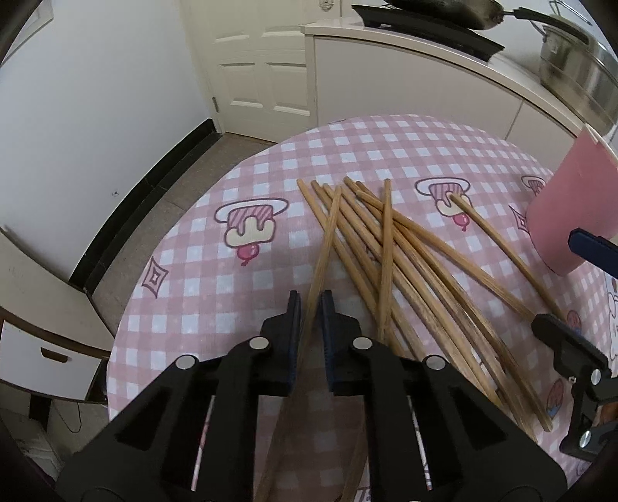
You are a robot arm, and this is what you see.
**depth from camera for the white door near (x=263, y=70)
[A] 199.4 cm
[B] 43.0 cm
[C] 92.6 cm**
[C] 92.6 cm

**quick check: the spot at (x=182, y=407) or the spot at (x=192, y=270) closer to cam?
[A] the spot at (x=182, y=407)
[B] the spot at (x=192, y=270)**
[A] the spot at (x=182, y=407)

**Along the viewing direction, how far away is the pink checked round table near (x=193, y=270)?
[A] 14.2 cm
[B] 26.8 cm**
[A] 14.2 cm

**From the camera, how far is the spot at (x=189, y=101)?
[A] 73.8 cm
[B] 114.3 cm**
[B] 114.3 cm

